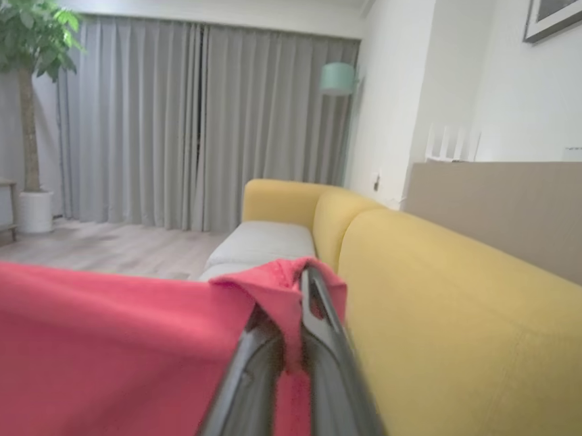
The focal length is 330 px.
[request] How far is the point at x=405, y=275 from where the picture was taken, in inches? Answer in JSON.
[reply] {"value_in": 29}
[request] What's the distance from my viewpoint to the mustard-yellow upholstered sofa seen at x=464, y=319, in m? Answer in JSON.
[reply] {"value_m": 0.49}
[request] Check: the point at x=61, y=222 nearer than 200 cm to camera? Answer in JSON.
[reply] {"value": false}
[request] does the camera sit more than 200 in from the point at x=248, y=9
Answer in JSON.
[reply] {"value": false}
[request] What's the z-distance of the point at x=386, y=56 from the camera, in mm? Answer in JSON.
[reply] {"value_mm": 2310}
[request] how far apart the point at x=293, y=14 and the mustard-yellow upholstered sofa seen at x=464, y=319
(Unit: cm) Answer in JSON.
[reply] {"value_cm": 343}
